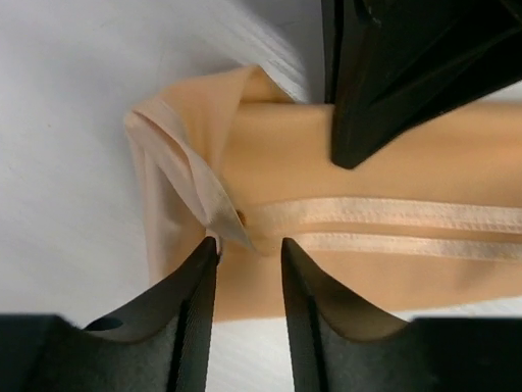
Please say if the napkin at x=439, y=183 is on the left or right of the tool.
right

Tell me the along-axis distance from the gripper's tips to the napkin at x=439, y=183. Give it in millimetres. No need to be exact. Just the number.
33

